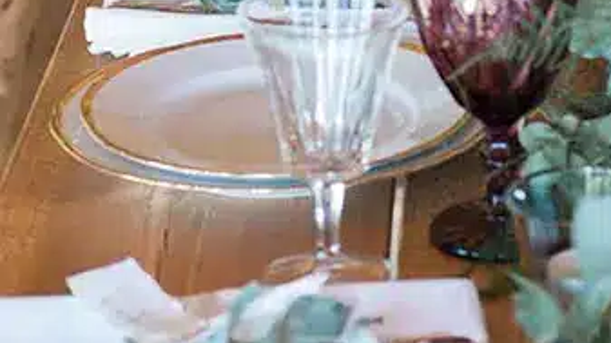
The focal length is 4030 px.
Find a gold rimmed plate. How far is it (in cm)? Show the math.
Position in the image: (238, 122)
Edges: (77, 113), (468, 122)
Apparent size = sqrt((468 - 77)^2 + (122 - 113)^2) = 391 px
Actual size ≈ 28.6 cm
Depth = focal length * actual size / apparent size = 4030 * 28.6 / 391 = 294.8 cm
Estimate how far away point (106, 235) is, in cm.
276.6
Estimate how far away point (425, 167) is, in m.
2.86
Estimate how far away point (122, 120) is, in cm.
293.2
